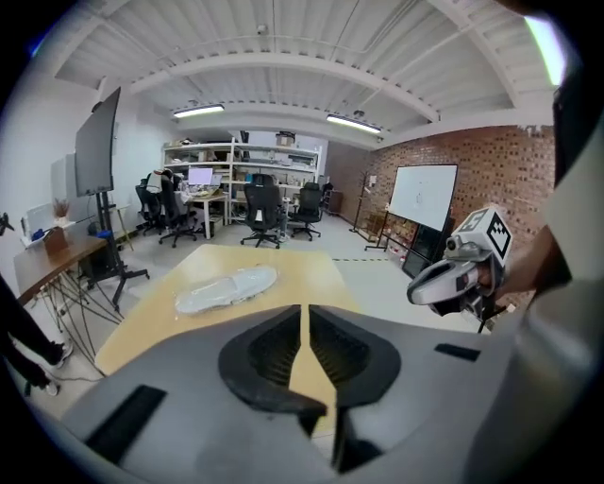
Looking through the camera, the bagged shoe at (226, 289) is about 0.34 m away.
The board at (423, 196) sits 1.74 m from the camera.
The camera depth at the spot at pixel (243, 242) is 2.35 m.
distance from the spot at pixel (248, 210) to the spot at pixel (243, 242) is roughly 0.59 m
